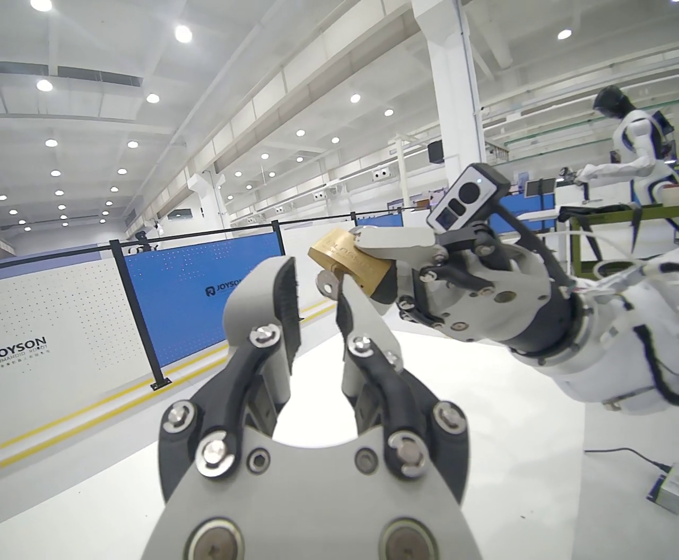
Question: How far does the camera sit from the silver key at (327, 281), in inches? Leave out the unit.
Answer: 6

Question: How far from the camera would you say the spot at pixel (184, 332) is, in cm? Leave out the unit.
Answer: 209

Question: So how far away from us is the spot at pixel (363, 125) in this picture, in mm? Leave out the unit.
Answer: 5982

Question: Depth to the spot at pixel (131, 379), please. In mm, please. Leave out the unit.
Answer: 1831

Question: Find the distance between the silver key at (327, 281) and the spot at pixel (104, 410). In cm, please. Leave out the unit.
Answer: 228

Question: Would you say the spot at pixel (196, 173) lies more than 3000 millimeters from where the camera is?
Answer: yes

